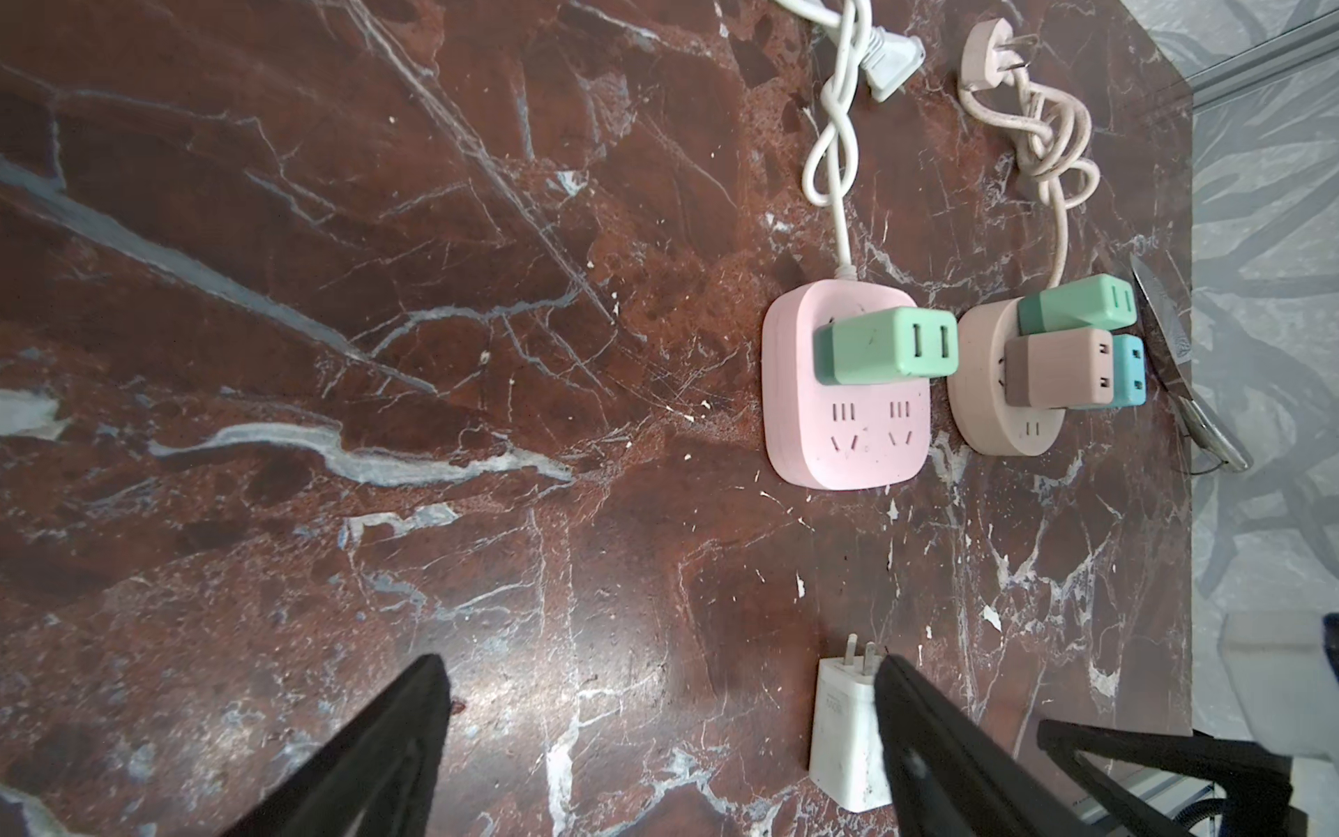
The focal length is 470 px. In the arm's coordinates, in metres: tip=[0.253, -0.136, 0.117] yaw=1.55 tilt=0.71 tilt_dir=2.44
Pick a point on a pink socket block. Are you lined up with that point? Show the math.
Pink socket block: at (848, 434)
Going straight down, the gripper lands at: (532, 570)
Gap right in the image ~ 0.144 m
Gap up in the image ~ 0.052 m
Image right, in the arm's axes = (cos(yaw), sin(yaw)) = (cos(1.55), sin(1.55)) = (0.021, 1.000)
Image up, in the arm's axes = (-sin(yaw), cos(yaw)) = (-1.000, 0.021)
Move = gap right * image right + gap up * image up = 0.144 * (0.021, 1.000) + 0.052 * (-1.000, 0.021) = (-0.049, 0.145) m
Target = tip + move = (0.253, -0.136) + (-0.049, 0.145) = (0.204, 0.009) m
Length of the move = sqrt((-0.049)**2 + 0.145**2) = 0.153 m
Lined up (within 0.02 m)? 0.153 >= 0.02, so no
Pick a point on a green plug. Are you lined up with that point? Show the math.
Green plug: at (1090, 303)
Going straight down, the gripper lands at: (532, 570)
Gap right in the image ~ 0.304 m
Gap up in the image ~ 0.123 m
Image right, in the arm's axes = (cos(yaw), sin(yaw)) = (cos(1.55), sin(1.55)) = (0.021, 1.000)
Image up, in the arm's axes = (-sin(yaw), cos(yaw)) = (-1.000, 0.021)
Move = gap right * image right + gap up * image up = 0.304 * (0.021, 1.000) + 0.123 * (-1.000, 0.021) = (-0.117, 0.307) m
Target = tip + move = (0.253, -0.136) + (-0.117, 0.307) = (0.136, 0.171) m
Length of the move = sqrt((-0.117)**2 + 0.307**2) = 0.329 m
Lined up (within 0.02 m)? 0.329 >= 0.02, so no
